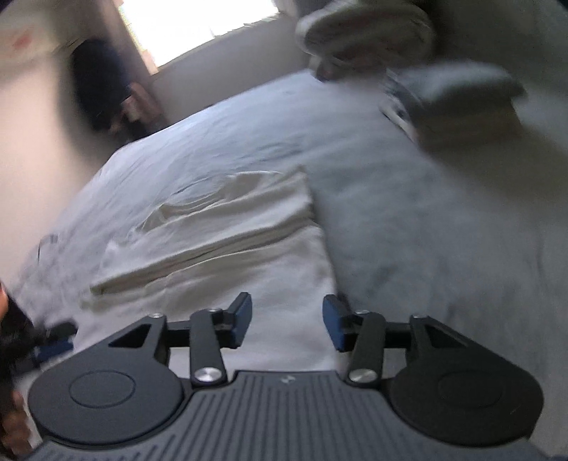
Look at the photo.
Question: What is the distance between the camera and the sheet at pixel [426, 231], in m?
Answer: 0.204 m

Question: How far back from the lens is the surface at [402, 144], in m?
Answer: 0.318 m

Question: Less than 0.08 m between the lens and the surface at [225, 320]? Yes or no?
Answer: No

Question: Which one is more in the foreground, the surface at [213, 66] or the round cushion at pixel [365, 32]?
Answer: The round cushion at pixel [365, 32]

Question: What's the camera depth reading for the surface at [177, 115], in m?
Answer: 2.208 m

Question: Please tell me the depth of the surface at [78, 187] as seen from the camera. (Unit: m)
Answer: 1.658 m

